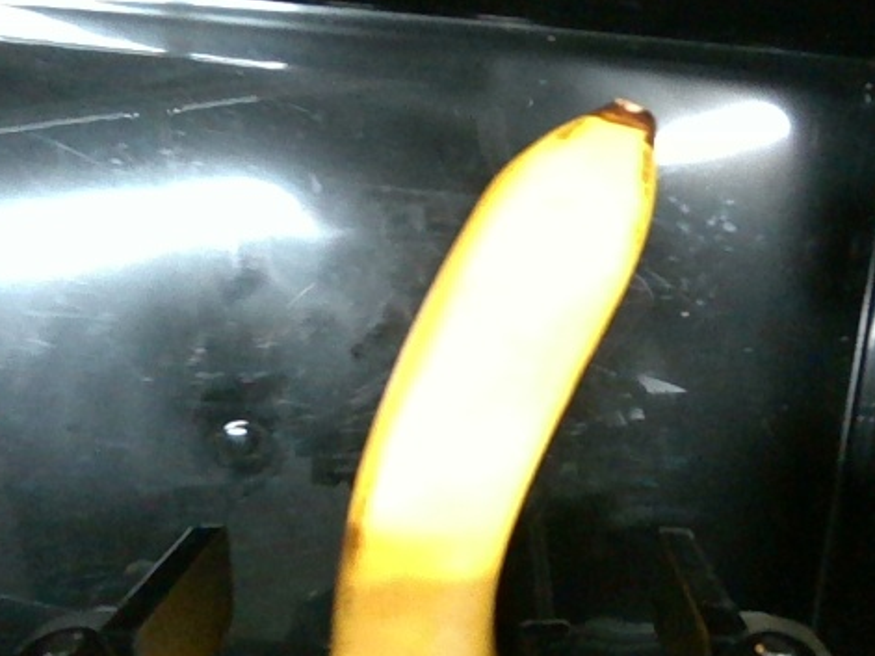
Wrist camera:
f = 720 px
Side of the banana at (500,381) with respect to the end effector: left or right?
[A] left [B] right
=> [B] right
